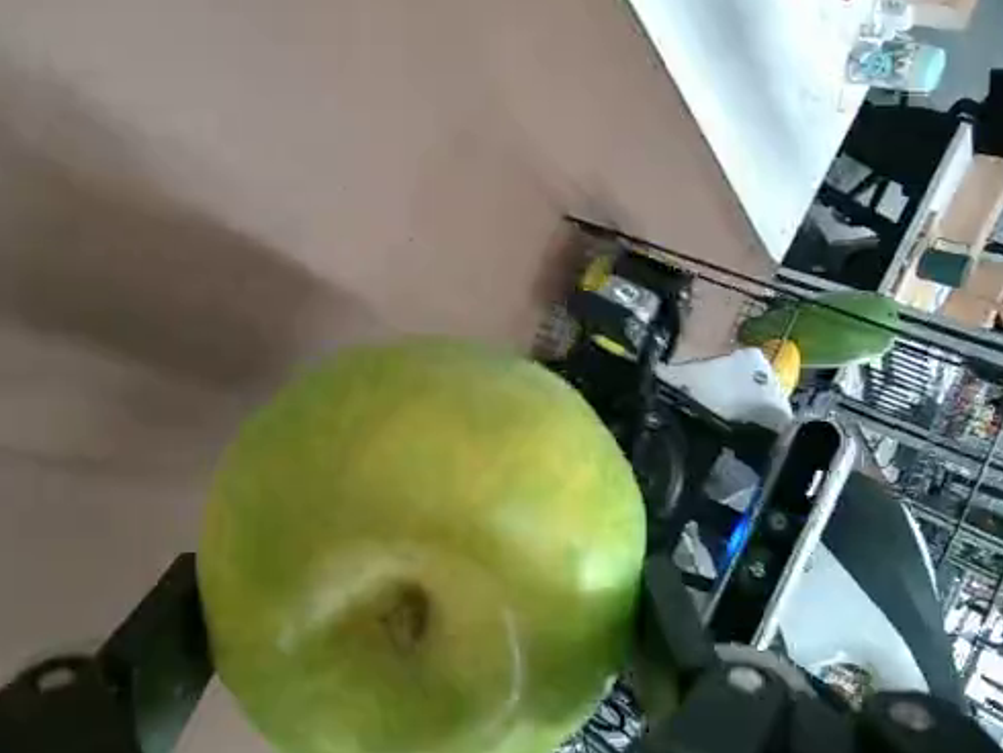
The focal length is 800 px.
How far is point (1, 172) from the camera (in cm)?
41.5
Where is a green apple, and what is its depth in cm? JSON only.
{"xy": [424, 537], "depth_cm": 11.5}
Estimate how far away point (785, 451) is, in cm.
27.7
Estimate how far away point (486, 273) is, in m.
0.739
